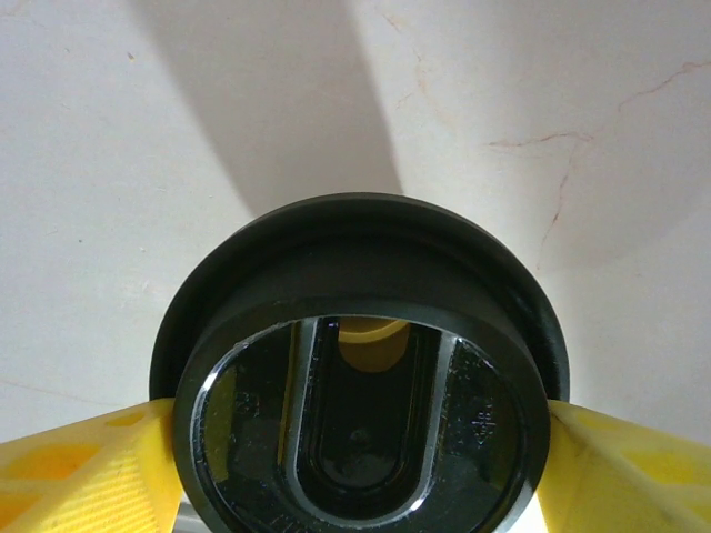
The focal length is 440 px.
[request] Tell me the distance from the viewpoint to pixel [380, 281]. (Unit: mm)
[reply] 74
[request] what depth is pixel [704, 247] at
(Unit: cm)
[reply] 19.4
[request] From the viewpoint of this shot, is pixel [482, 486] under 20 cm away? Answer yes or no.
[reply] Yes.
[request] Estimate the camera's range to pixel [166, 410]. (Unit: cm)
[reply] 8.4
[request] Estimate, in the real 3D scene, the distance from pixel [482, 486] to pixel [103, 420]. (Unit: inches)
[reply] 2.9
